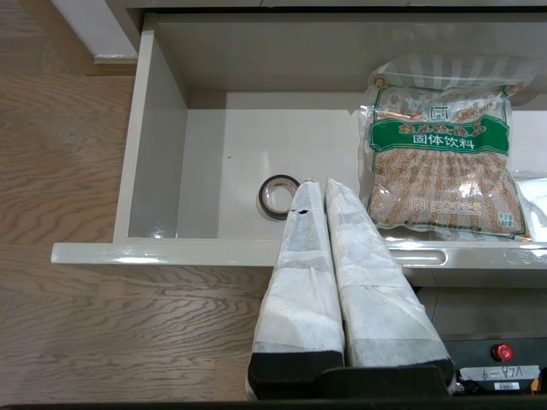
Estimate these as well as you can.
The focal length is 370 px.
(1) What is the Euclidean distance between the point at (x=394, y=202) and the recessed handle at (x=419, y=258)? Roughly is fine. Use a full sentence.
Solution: distance from the point at (x=394, y=202) to the recessed handle at (x=419, y=258) is roughly 17 centimetres
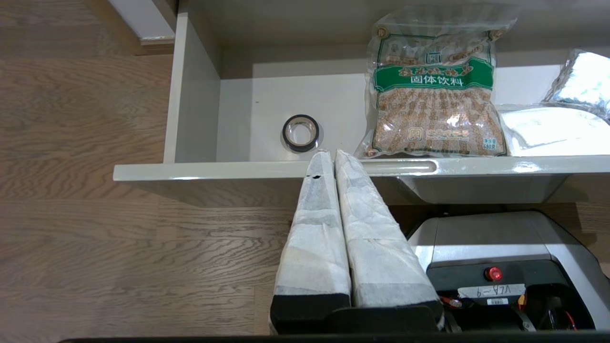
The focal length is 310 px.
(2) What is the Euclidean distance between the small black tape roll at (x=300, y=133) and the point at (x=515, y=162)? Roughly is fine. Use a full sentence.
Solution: distance from the small black tape roll at (x=300, y=133) to the point at (x=515, y=162) is roughly 33 centimetres
